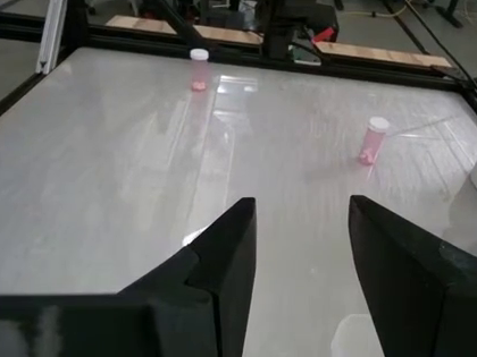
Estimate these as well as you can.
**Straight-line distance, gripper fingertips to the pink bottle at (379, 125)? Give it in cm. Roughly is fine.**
38cm

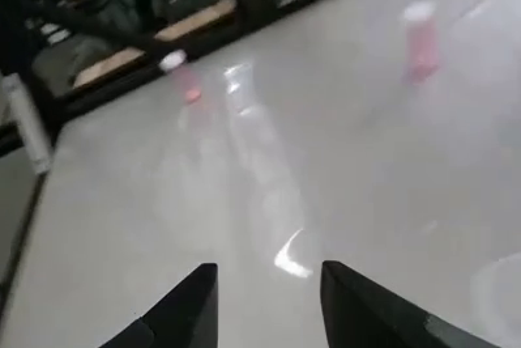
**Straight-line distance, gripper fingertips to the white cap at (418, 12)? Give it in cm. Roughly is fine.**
37cm

